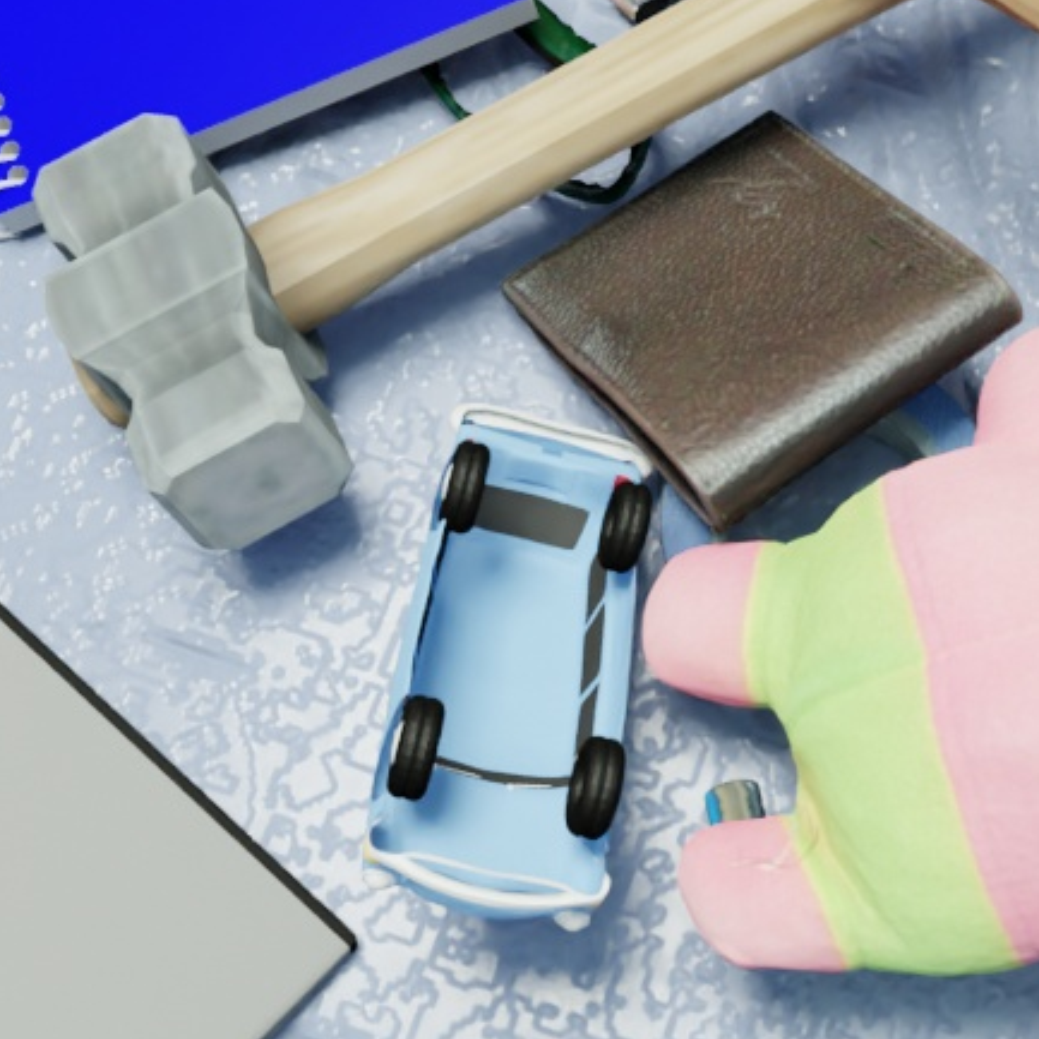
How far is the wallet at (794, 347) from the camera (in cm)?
59.0
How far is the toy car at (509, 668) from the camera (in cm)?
54.5
